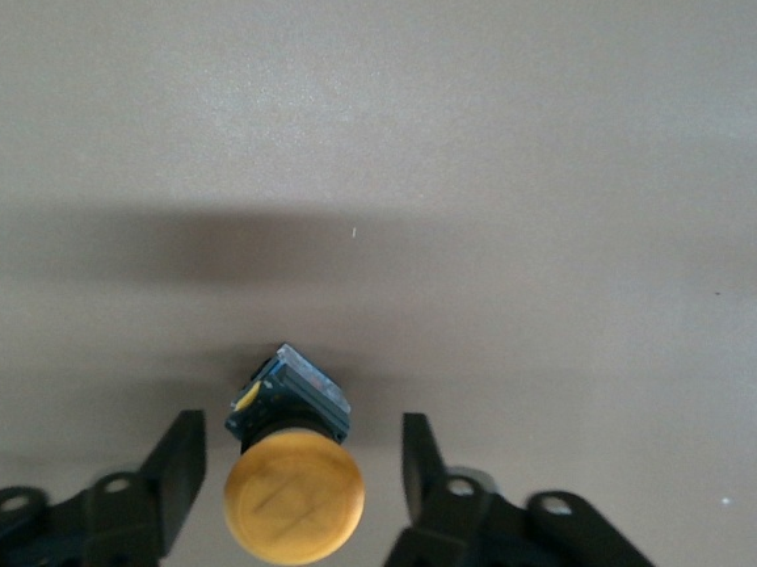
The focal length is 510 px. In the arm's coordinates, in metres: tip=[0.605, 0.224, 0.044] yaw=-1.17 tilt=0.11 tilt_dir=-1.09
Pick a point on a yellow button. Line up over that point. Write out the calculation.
Yellow button: pixel (294, 500)
Going straight down, the gripper lands at: (307, 438)
Gap right in the image ≈ -0.005 m
Gap up in the image ≈ -0.002 m
Image right, in the arm's axes = (cos(yaw), sin(yaw)) = (cos(-1.17), sin(-1.17)) = (0.390, -0.921)
Image up, in the arm's axes = (-sin(yaw), cos(yaw)) = (0.921, 0.390)
Move = gap right × image right + gap up × image up = -0.005 × (0.390, -0.921) + (-0.002) × (0.921, 0.390) = (-0.004, 0.004) m
Goal = tip + move = (0.605, 0.224) + (-0.004, 0.004) = (0.601, 0.228) m
Length of the move = √((-0.004)² + 0.004²) = 0.006 m
Lined up before the move (within 0.02 m)? 0.006 < 0.02, so yes
